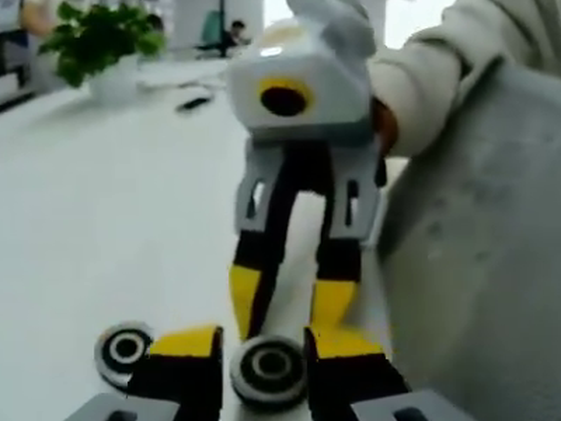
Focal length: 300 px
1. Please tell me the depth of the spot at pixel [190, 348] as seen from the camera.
about 8.5 cm
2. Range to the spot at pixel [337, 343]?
about 9.6 cm
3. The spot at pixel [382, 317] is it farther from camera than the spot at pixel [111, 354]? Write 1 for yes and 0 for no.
1
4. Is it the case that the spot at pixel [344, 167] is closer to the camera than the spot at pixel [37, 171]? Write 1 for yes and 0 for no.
1
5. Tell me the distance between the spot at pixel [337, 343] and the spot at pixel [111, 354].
about 11.7 cm
